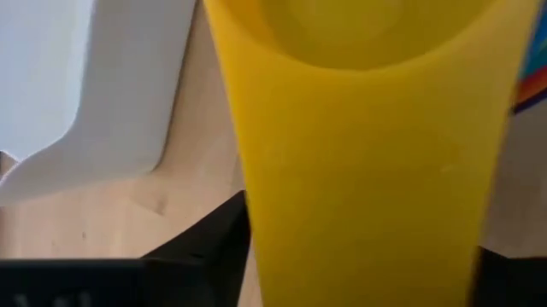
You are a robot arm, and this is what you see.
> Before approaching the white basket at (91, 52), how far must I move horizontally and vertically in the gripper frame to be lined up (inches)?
Left 3.5 in, up 2.2 in
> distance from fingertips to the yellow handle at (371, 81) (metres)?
0.071 m
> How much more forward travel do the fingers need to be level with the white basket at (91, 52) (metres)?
0.028 m
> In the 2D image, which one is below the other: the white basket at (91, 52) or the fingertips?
The fingertips
